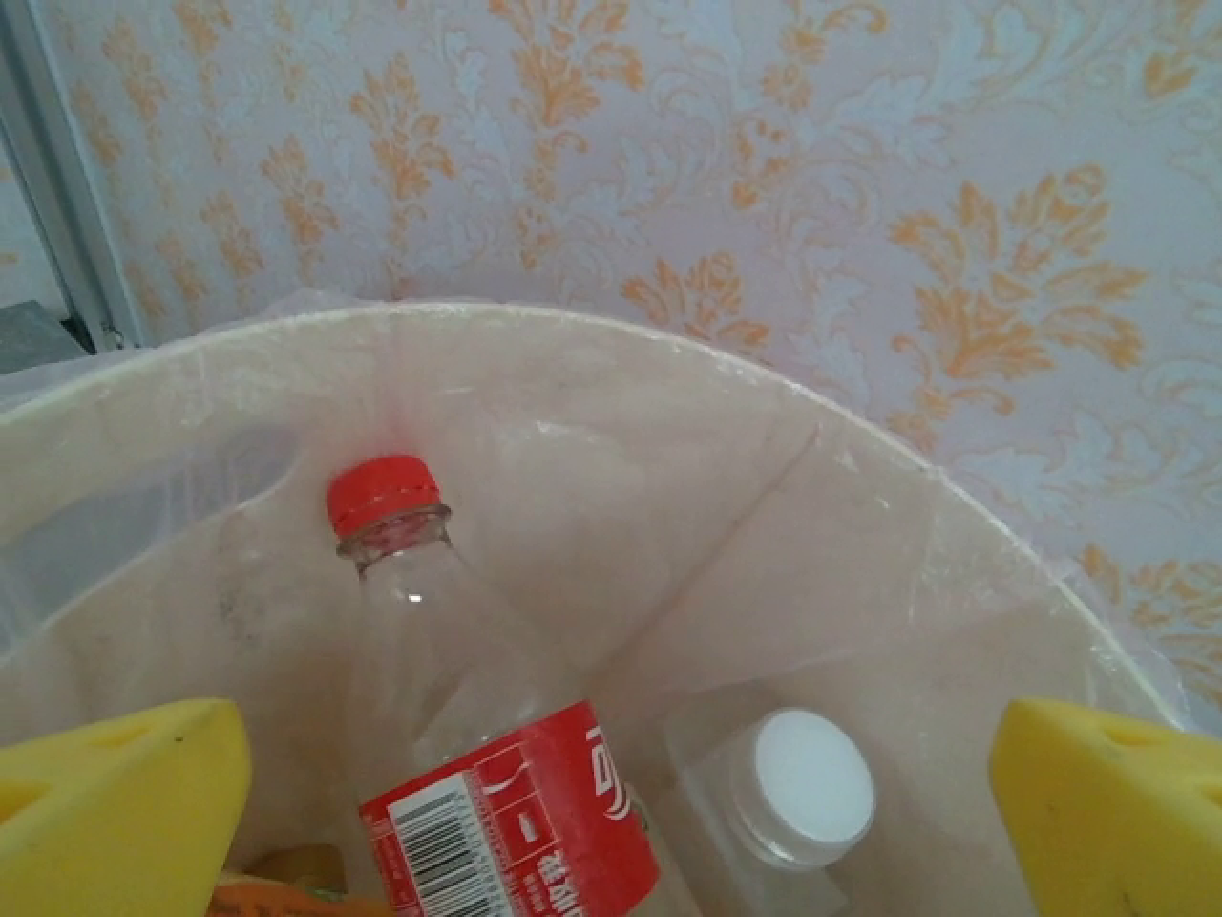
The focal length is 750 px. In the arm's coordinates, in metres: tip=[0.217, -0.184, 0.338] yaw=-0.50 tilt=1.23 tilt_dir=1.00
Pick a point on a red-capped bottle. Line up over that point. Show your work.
Red-capped bottle: pixel (501, 803)
Spot straight below the gripper: (539, 906)
Error right in the picture: about -0.011 m
Error up in the picture: about 0.018 m
Picture right, in the arm's axes = (cos(yaw), sin(yaw)) = (cos(-0.50), sin(-0.50)) = (0.878, -0.479)
Picture up, in the arm's axes = (-sin(yaw), cos(yaw)) = (0.479, 0.878)
Move = error right * picture right + error up * picture up = -0.011 * (0.878, -0.479) + 0.018 * (0.479, 0.878) = (-0.001, 0.021) m
Target = tip + move = (0.217, -0.184) + (-0.001, 0.021) = (0.216, -0.163) m
Length of the move = sqrt((-0.001)^2 + 0.021^2) = 0.021 m
Lined up to begin with (within 0.02 m)? 0.021 >= 0.02, so no
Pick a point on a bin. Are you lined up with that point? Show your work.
Bin: pixel (573, 344)
Spot straight below the gripper: (539, 906)
Error right in the picture: about -0.006 m, ignoring height (the point only appears right of the landing spot because of the viewpoint)
Error up in the picture: about 0.121 m
Picture right, in the arm's axes = (cos(yaw), sin(yaw)) = (cos(-0.50), sin(-0.50)) = (0.878, -0.479)
Picture up, in the arm's axes = (-sin(yaw), cos(yaw)) = (0.479, 0.878)
Move = error right * picture right + error up * picture up = -0.006 * (0.878, -0.479) + 0.121 * (0.479, 0.878) = (0.053, 0.109) m
Target = tip + move = (0.217, -0.184) + (0.053, 0.109) = (0.270, -0.075) m
Length of the move = sqrt(0.053^2 + 0.109^2) = 0.121 m
Lined up (within 0.02 m)? 0.121 >= 0.02, so no
